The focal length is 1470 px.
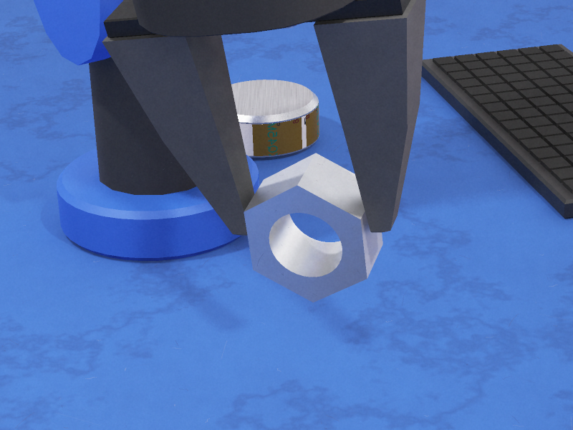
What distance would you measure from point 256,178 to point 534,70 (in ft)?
1.06

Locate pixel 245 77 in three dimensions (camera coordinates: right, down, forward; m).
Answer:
(-0.035, -0.116, 1.245)

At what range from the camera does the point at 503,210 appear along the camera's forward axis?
38.96 inches

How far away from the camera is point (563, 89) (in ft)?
3.77

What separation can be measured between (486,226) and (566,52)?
1.023ft

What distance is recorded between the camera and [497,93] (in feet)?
3.75

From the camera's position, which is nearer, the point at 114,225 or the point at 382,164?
the point at 382,164

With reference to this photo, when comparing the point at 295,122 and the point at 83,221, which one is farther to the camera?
the point at 295,122

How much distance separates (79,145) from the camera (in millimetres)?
1118

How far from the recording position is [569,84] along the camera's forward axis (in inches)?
45.67

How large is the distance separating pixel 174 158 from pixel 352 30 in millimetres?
530

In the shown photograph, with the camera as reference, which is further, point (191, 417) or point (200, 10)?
point (191, 417)

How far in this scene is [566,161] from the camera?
3.341 ft

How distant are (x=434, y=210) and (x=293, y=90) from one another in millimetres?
177

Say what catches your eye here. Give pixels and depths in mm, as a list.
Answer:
- nut (299, 251): 481 mm

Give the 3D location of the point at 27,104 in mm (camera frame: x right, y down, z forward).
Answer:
(-212, -91, 1204)

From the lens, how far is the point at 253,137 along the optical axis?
1070 millimetres

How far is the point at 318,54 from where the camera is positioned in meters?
1.29
